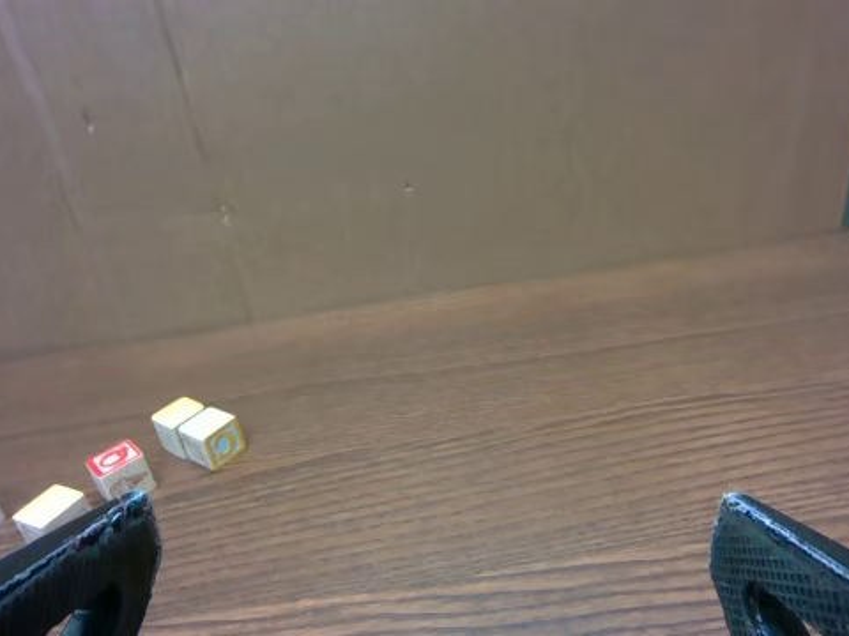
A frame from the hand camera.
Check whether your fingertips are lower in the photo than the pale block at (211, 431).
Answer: Yes.
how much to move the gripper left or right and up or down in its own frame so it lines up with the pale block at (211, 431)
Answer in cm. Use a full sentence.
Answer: Aligning the claw with the pale block at (211, 431) in the tool frame takes 15.7 centimeters left and 17.0 centimeters down.
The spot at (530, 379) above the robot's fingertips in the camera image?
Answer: Yes.
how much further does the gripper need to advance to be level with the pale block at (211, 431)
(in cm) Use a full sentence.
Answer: The gripper's remaining advance to be level with the pale block at (211, 431) is 25.9 centimeters.
